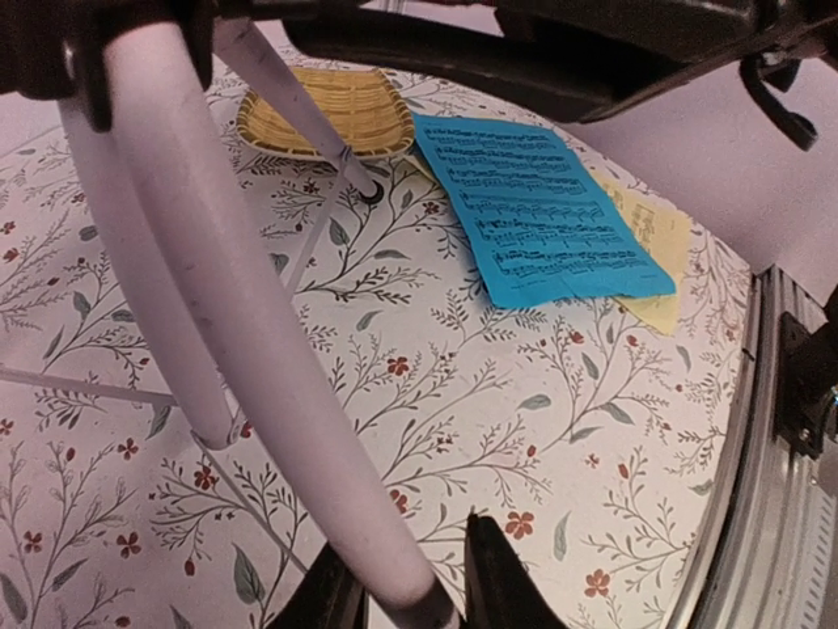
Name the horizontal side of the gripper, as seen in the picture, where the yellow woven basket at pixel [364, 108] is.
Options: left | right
left
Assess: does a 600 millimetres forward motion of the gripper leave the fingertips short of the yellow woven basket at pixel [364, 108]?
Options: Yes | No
No
